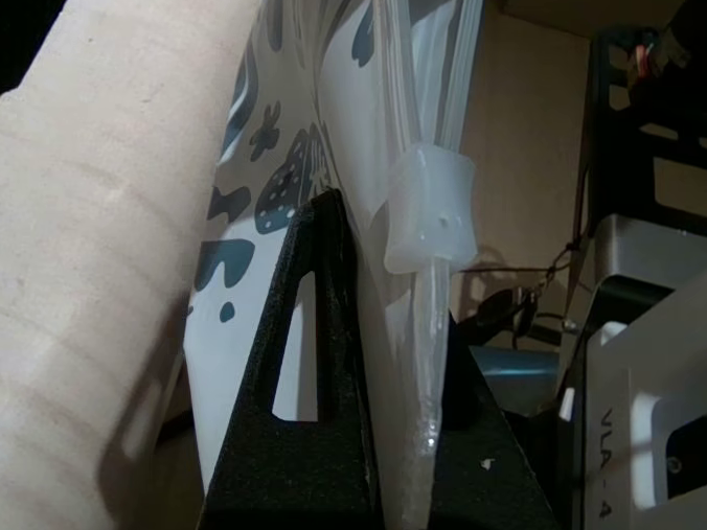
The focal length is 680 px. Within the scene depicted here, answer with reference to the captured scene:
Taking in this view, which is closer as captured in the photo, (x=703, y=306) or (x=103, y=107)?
(x=103, y=107)

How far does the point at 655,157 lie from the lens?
1.774ft

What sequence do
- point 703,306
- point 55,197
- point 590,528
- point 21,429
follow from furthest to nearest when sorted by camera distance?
point 590,528, point 703,306, point 55,197, point 21,429

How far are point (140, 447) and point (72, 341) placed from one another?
0.037 metres

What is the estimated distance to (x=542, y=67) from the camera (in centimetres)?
143.7

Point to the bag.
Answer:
(348, 62)

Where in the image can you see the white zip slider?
(431, 207)

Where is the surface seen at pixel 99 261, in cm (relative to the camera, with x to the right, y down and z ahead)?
(-7.4, -0.1, 19.3)

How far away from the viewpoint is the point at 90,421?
0.177 meters

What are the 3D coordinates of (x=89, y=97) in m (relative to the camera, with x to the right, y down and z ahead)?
(-0.088, -0.056, 0.217)

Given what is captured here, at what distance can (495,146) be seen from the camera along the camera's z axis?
130.0cm

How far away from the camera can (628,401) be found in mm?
395

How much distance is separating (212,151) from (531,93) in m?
1.265

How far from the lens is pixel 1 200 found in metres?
0.191

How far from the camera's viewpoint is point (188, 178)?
0.221 metres

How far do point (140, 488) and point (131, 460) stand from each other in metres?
0.011

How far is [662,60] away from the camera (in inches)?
21.50

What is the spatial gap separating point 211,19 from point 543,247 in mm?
1044

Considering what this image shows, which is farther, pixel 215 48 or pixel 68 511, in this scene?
pixel 215 48
